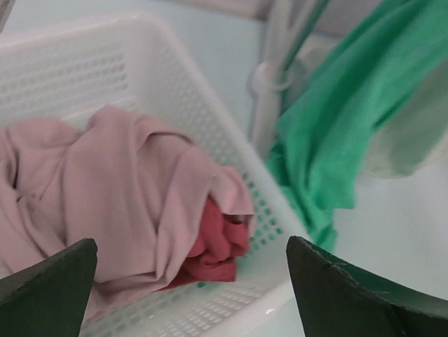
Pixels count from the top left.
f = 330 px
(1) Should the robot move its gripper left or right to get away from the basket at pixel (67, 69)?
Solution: right
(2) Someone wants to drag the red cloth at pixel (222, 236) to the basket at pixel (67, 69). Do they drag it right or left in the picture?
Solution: left
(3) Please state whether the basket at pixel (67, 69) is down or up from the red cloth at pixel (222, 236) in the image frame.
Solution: up
